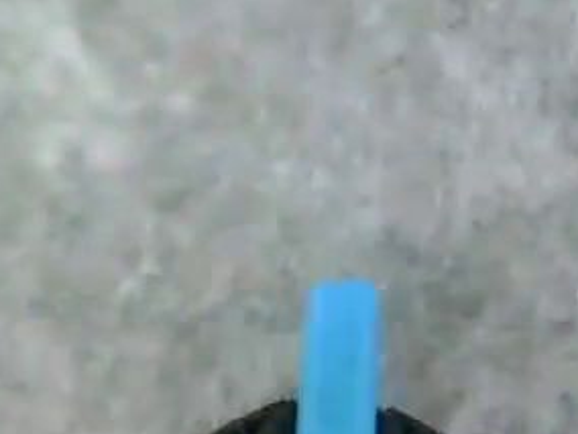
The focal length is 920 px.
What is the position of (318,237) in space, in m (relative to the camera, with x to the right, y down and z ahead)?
(0.004, 0.003, 0.134)

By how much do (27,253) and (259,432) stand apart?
0.041 metres

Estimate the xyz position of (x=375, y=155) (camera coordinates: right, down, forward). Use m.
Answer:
(0.012, -0.009, 0.132)

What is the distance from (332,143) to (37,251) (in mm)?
43

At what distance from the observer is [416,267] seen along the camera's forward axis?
0.450ft

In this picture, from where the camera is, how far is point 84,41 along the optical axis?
0.123m

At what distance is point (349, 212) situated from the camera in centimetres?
13.4

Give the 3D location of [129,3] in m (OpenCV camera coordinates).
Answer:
(-0.020, -0.027, 0.123)

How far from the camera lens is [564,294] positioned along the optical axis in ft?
0.464

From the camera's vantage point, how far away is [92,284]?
0.132 m

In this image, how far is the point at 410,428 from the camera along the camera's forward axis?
11.9 centimetres

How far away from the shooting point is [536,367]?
0.473ft

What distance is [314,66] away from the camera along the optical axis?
5.02 inches

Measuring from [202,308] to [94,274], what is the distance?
0.052ft

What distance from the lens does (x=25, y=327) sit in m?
0.133

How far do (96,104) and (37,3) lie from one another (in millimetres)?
14

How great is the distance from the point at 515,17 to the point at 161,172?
0.054 m

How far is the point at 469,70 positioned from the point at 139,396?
67 mm
